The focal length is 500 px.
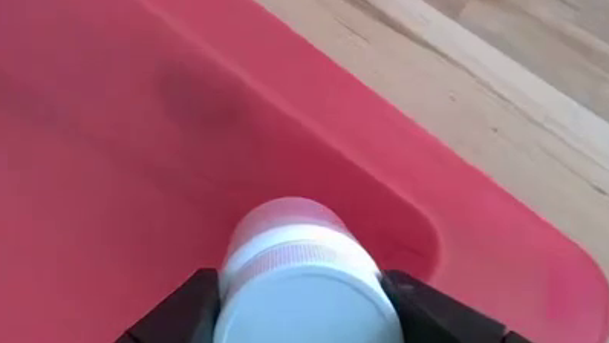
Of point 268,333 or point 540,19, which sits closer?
point 268,333

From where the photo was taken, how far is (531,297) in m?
0.18

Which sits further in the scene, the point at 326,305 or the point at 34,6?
the point at 34,6

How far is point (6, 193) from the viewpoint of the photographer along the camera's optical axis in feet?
0.53

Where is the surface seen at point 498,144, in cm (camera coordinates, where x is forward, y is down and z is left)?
(17.6, -0.9, -6.6)

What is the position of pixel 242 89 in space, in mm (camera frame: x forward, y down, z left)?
(167, -27, 21)

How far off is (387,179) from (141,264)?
3.59 inches

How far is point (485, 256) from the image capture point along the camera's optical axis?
179 mm

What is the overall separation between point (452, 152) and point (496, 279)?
0.159 feet

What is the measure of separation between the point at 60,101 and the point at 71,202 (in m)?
0.04

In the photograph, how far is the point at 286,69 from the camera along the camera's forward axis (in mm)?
168

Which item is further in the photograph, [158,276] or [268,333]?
[158,276]

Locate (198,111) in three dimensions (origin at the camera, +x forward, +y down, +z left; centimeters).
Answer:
(16.6, -2.0, 3.6)

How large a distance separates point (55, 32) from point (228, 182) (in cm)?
7.6

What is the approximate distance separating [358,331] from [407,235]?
9.1 cm

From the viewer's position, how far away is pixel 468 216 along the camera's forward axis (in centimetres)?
17.7

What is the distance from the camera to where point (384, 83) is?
171 mm

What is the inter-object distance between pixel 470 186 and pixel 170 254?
10.7 centimetres

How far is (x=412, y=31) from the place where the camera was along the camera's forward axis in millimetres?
171

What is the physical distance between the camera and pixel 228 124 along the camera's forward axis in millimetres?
167

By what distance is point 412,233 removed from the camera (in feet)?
0.58
